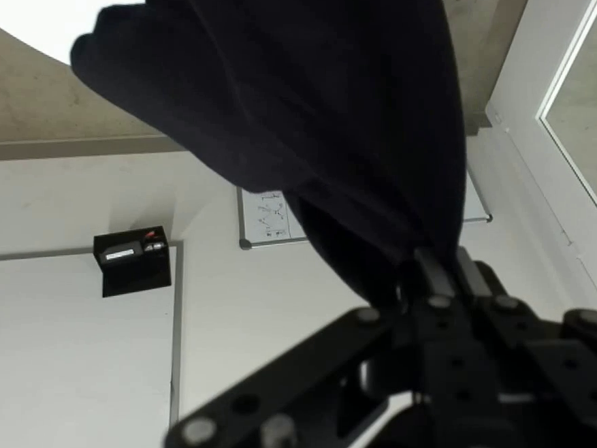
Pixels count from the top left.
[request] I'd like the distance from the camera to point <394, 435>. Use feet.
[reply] 0.3 feet.
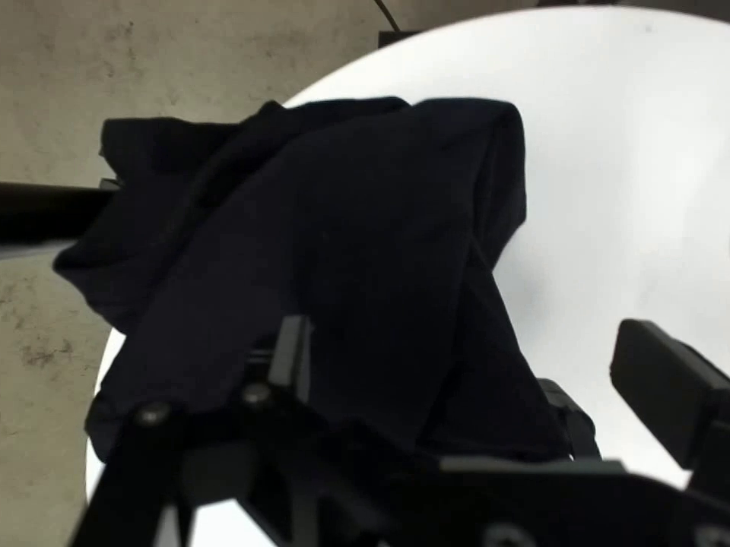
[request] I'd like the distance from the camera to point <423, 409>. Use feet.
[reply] 0.7 feet.
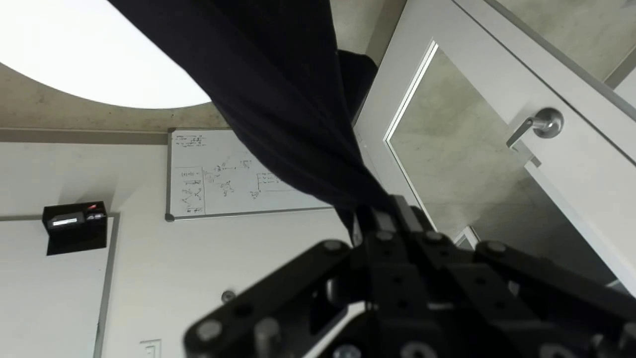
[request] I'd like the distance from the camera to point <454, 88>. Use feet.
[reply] 7.0 feet.
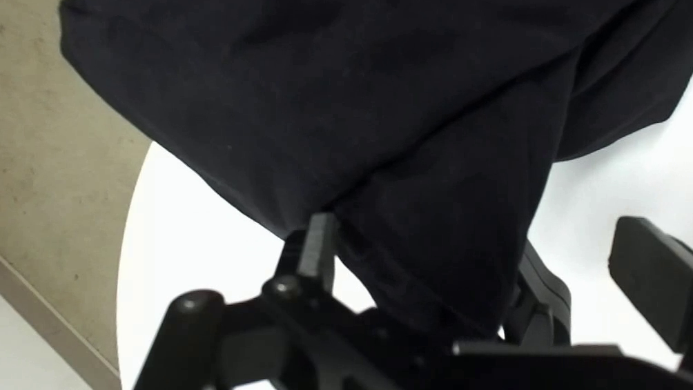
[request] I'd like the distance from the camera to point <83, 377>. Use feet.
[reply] 5.3 feet.
